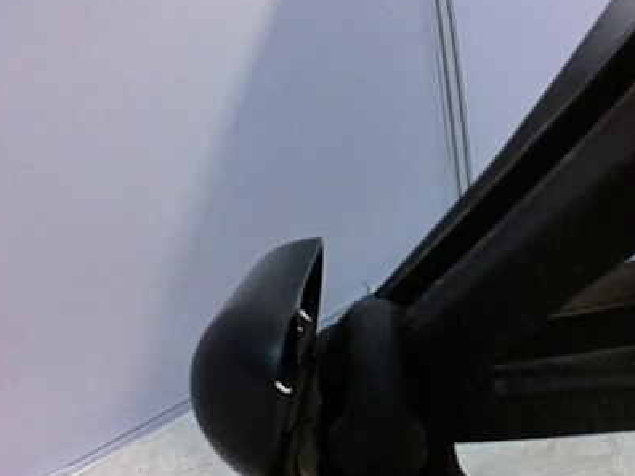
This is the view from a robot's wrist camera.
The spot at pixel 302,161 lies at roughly 73 cm from the camera.
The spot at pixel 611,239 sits 5 cm from the camera.
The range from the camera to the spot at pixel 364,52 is 79 cm.
